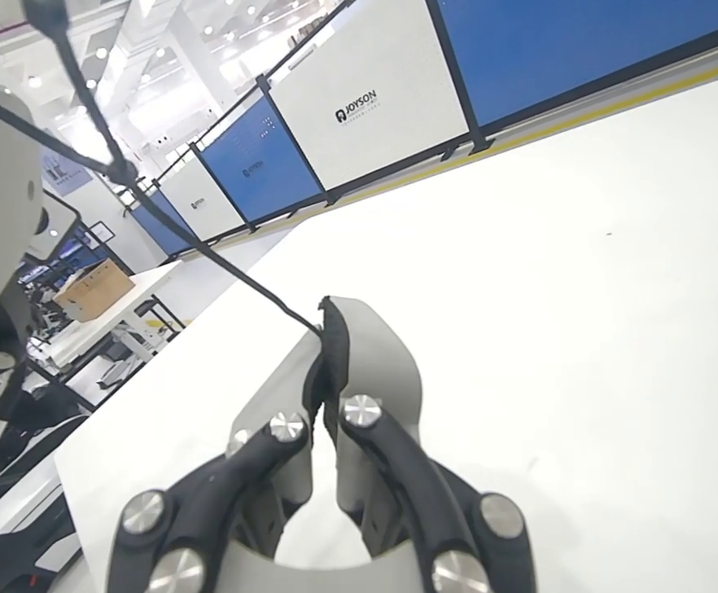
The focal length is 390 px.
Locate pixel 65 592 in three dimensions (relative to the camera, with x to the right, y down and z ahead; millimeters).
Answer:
(-1001, 1011, 1081)

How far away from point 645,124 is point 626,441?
322 mm

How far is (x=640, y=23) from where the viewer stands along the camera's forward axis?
182.6 cm

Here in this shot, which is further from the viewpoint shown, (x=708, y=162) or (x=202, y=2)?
(x=202, y=2)

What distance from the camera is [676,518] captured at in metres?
0.129

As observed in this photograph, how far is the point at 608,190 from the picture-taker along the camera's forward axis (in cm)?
30.9

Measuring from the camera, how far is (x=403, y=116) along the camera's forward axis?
248.1 cm

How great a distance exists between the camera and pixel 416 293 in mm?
328

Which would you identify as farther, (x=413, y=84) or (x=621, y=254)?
(x=413, y=84)

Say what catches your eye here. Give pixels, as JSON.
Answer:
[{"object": "thin black zip tie", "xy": [186, 235]}]

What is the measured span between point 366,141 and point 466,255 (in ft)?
8.466

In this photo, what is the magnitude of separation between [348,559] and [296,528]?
4.2 cm

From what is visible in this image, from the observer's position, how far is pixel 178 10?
6.169 meters

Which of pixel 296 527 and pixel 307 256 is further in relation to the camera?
pixel 307 256

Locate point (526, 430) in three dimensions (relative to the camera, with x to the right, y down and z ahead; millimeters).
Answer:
(82, 66, 180)

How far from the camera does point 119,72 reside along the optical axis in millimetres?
6390

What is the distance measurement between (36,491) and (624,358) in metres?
1.730

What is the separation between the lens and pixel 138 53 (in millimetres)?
6430
